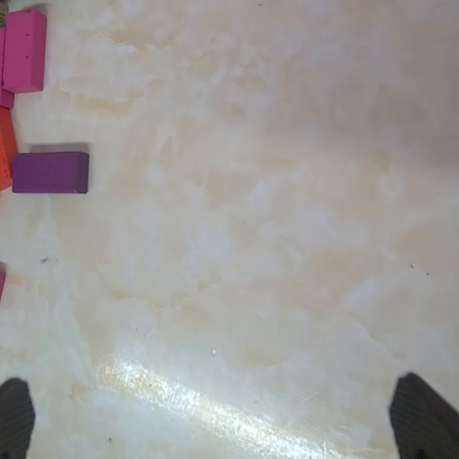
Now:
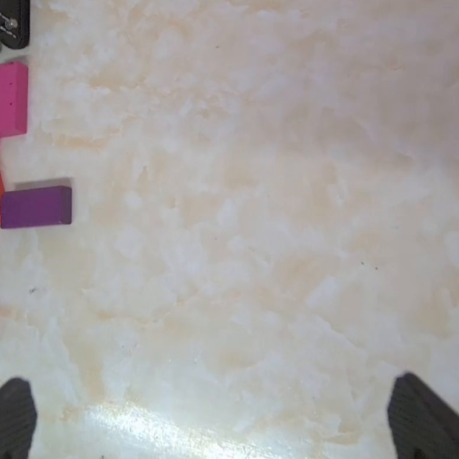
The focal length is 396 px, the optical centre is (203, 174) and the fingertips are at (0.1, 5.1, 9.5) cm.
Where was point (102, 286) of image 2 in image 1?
[118, 263]
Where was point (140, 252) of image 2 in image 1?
[160, 230]
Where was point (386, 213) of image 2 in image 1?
[445, 213]
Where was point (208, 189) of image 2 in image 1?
[239, 168]
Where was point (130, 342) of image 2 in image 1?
[145, 325]
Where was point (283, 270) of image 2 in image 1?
[319, 265]
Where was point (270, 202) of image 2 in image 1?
[310, 188]
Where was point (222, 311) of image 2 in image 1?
[246, 303]
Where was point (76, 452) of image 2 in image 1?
[83, 430]
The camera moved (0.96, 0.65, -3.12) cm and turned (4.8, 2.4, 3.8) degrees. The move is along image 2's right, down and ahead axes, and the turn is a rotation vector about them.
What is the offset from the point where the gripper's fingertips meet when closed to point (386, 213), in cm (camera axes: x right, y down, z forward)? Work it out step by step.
In image 1: (445, 213)
Lens distortion: small
With the camera's turn undone = (445, 213) rotated by (-4.8, -2.4, -3.8) degrees = (428, 230)
Disparity in x = 428 - 386 = 42 px
Pixels from centre = 428 - 203 = 225 px
Depth = (focal length * move right - pixels from centre * move ahead) / disparity = (396 * 0.96 - 225 * (-3.12)) / 42 = (380.16 - (-702)) / 42 = 1082.16 / 42 = 25.8 cm
Right of the camera = (x - centre x) * depth / focal length = (386 - 203) * 25.8 / 396 = 11.9 cm
Down from the camera = (y - centre y) * depth / focal length = (213 - 174) * 25.8 / 396 = 2.5 cm
From the fingertips = (right, down, depth) - fingertips = (11.9, 2.5, 25.8) - (0.1, 5.1, 9.5) = (11.8, -2.6, 16.3) cm
Between the fingers? no
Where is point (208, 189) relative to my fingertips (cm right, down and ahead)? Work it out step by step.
In image 1: (239, 168)
Lens distortion: small
With the camera's turn undone = (239, 168) rotated by (-4.8, -2.4, -3.8) degrees = (223, 199)
Disparity in x = 223 - 208 = 15 px
Pixels from centre = 223 - 203 = 20 px
Depth = (focal length * move right - pixels from centre * move ahead) / disparity = (396 * 0.96 - 20 * (-3.12)) / 15 = (380.16 - (-62.4)) / 15 = 442.56 / 15 = 29.5 cm
Right of the camera = (x - centre x) * depth / focal length = (208 - 203) * 29.5 / 396 = 0.4 cm
Down from the camera = (y - centre y) * depth / focal length = (189 - 174) * 29.5 / 396 = 1.1 cm
From the fingertips = (right, down, depth) - fingertips = (0.4, 1.1, 29.5) - (0.1, 5.1, 9.5) = (0.3, -4.0, 20.0) cm
Between the fingers? no
